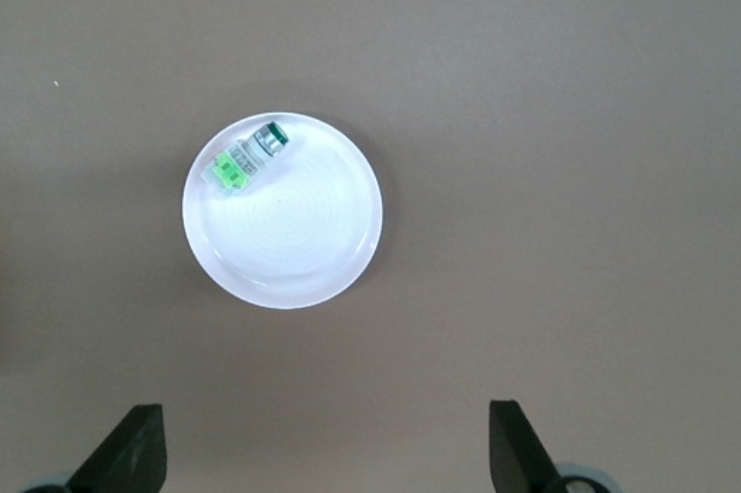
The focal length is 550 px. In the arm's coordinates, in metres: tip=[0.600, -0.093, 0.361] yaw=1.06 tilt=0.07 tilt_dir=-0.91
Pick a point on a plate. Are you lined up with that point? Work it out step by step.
Plate: at (289, 241)
Spot straight below the gripper: (359, 205)
Offset right in the picture ≈ -0.066 m
Offset up in the picture ≈ -0.035 m
Picture right, in the arm's axes = (cos(yaw), sin(yaw)) = (cos(1.06), sin(1.06)) = (0.489, 0.872)
Picture up, in the arm's axes = (-sin(yaw), cos(yaw)) = (-0.872, 0.489)
Move = offset right · picture right + offset up · picture up = -0.066 · (0.489, 0.872) + (-0.035) · (-0.872, 0.489) = (-0.002, -0.075) m
Goal = tip + move = (0.600, -0.093) + (-0.002, -0.075) = (0.598, -0.168) m
Length of the move = √((-0.002)² + (-0.075)²) = 0.075 m
Lined up (within 0.02 m)? 0.075 ≥ 0.02, so no
